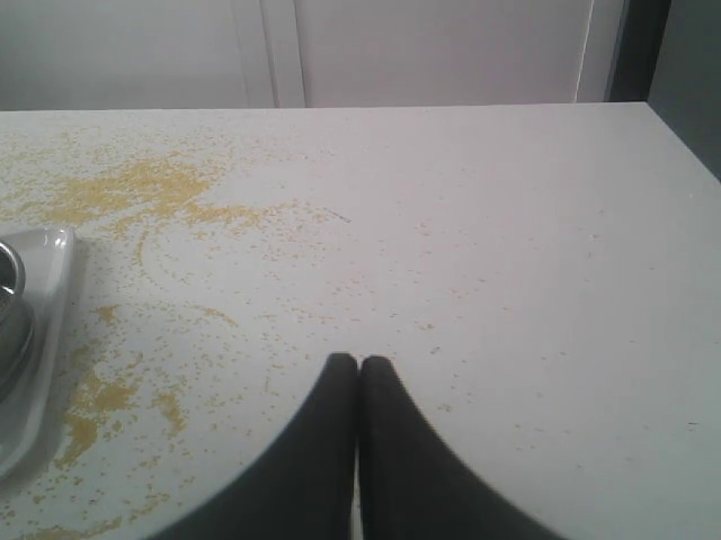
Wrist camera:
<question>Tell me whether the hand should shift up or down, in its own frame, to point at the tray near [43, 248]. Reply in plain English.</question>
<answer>In the gripper's frame, pointing straight at the tray near [43, 248] requires the gripper to move down.</answer>
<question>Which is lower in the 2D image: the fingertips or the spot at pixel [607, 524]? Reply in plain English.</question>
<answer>In the 2D image, the spot at pixel [607, 524] appears lower than the fingertips.</answer>
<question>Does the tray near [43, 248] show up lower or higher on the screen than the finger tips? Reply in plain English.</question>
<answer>The tray near [43, 248] is higher in the image.</answer>
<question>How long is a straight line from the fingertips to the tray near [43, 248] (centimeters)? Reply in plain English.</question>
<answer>Right now, the tray near [43, 248] is 44.6cm from the gripper tips.</answer>
